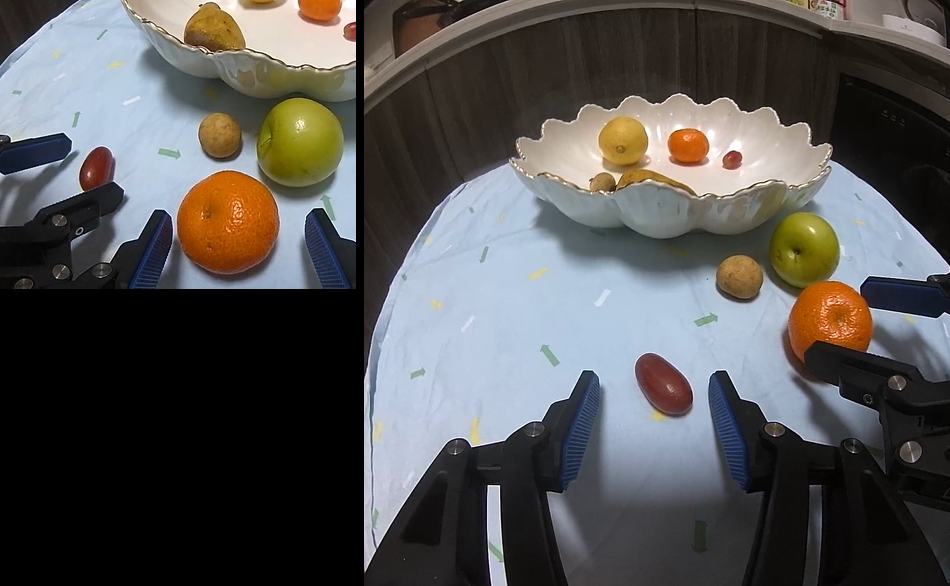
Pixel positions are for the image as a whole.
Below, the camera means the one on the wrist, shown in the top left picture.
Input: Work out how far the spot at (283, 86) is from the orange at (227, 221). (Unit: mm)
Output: 81 millimeters
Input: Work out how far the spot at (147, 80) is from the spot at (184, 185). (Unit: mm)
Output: 105 millimeters
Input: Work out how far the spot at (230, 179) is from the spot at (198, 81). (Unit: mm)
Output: 118 millimeters
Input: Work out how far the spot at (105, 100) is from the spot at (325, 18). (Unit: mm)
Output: 218 millimeters
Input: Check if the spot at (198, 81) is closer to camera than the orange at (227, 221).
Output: no
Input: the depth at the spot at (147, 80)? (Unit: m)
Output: 0.230 meters
